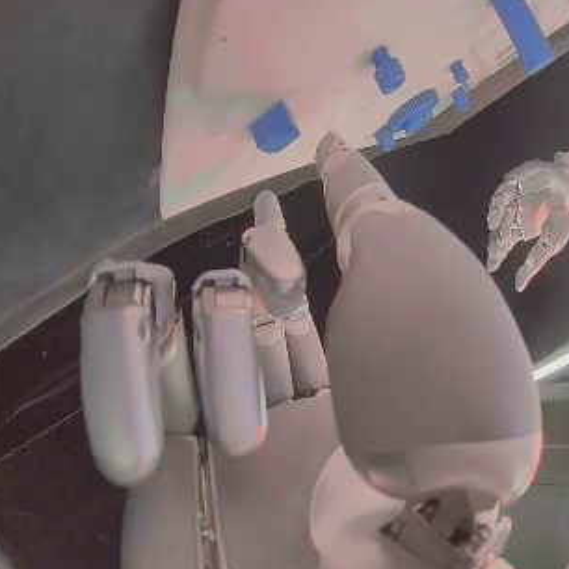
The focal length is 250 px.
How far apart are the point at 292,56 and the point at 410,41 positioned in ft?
0.213

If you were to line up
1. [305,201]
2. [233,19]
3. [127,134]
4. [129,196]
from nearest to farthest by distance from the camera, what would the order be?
[233,19]
[127,134]
[129,196]
[305,201]

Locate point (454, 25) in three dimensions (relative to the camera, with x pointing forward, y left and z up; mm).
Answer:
(76, -80, 104)

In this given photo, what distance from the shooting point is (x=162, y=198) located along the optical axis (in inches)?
5.59

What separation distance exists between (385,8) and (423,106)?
18.1cm

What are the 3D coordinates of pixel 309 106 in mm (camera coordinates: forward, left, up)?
(135, -13, 85)

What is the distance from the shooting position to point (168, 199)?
0.480 ft

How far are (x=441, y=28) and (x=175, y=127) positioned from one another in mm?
130

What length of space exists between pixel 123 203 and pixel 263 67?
10.4 centimetres

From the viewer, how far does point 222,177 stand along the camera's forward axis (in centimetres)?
16.5

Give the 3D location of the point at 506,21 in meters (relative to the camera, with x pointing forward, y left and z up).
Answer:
(0.054, -0.093, 0.092)

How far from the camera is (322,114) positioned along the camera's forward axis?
6.01 inches

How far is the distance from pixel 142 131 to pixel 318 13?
0.077m

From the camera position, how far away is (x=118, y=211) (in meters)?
0.126

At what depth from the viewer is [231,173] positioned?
169 millimetres

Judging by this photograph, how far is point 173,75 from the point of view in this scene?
70 mm

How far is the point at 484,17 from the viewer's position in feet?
0.235

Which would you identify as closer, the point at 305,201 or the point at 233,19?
the point at 233,19

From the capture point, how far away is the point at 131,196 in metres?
0.123

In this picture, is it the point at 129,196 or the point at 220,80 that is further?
the point at 129,196

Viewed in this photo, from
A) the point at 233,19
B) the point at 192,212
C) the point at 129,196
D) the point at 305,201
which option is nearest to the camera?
the point at 233,19

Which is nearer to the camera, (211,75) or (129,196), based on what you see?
(211,75)

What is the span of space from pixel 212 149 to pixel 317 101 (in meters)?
0.065
